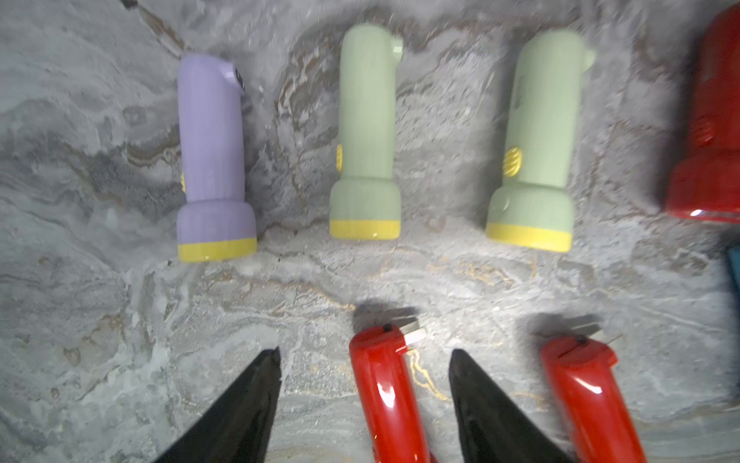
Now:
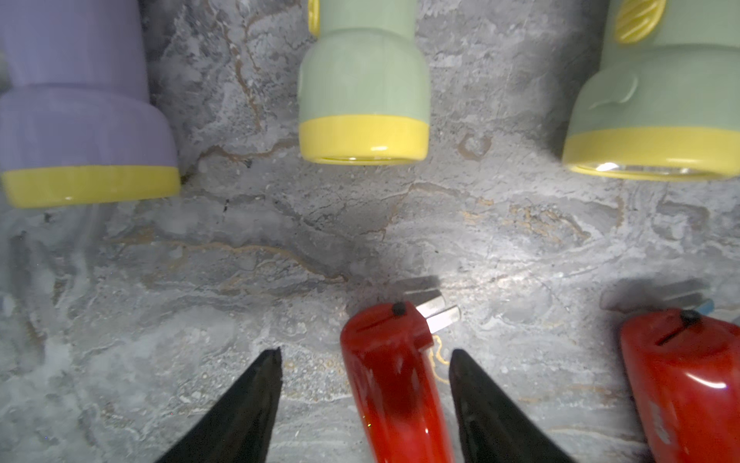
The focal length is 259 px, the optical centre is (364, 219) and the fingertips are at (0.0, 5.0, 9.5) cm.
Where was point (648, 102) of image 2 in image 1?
[515, 212]
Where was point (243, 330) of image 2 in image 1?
[284, 342]
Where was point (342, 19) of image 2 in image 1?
[353, 170]
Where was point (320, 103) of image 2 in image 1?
[341, 213]
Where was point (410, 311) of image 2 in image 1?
[395, 331]
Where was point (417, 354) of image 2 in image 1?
[401, 363]
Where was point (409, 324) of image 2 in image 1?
[394, 340]
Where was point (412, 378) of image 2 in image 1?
[397, 380]
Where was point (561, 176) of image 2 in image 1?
[491, 243]
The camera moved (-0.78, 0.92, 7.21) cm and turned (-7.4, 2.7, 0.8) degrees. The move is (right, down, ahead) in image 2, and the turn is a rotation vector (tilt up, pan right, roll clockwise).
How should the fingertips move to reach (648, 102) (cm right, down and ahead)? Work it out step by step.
In image 1: (515, 212)
Lens distortion: small
Corrected for the turn = (515, 212) rotated by (7.4, -2.7, -0.8) degrees = (500, 177)
Shift in x = 500 - 648 = -148 px
Pixels from centre = 500 - 364 = 136 px
Depth = (focal length * move right - pixels from centre * move ahead) / shift = (259 * (-0.78) - 136 * 7.21) / (-148) = (-202.02 - 980.56) / (-148) = -1182.58 / (-148) = 8.0 cm
Right of the camera ≈ 8.8 cm
Down from the camera ≈ -3.3 cm
Offset = (right, down, depth) - fingertips = (8.8, -3.3, 8.0) - (0.0, 5.0, 9.5) = (8.8, -8.3, -1.5) cm
Between the fingers? no
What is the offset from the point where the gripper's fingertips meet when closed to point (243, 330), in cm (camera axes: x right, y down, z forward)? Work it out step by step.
In image 1: (284, 342)
Lens distortion: small
Corrected for the turn = (284, 342) rotated by (7.4, -2.7, -0.8) degrees = (276, 306)
Shift in x = 276 - 243 = 33 px
Pixels from centre = 276 - 364 = -88 px
Depth = (focal length * move right - pixels from centre * move ahead) / shift = (259 * (-0.78) - (-88) * 7.21) / 33 = (-202.02 - (-634.48)) / 33 = 432.46 / 33 = 13.1 cm
Right of the camera ≈ -6.1 cm
Down from the camera ≈ 5.3 cm
Offset = (right, down, depth) - fingertips = (-6.1, 5.3, 13.1) - (0.0, 5.0, 9.5) = (-6.1, 0.3, 3.6) cm
Between the fingers? no
